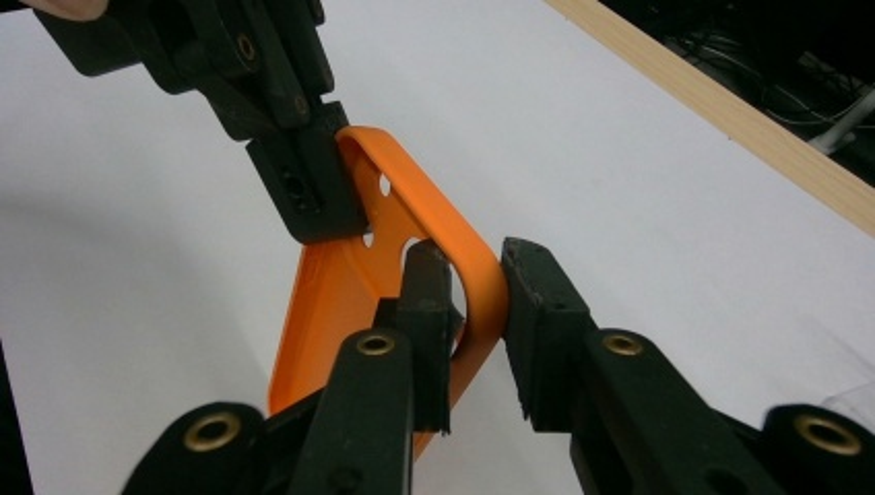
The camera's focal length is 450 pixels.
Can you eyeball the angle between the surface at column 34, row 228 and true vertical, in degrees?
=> 90
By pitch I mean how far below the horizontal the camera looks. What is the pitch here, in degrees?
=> 55
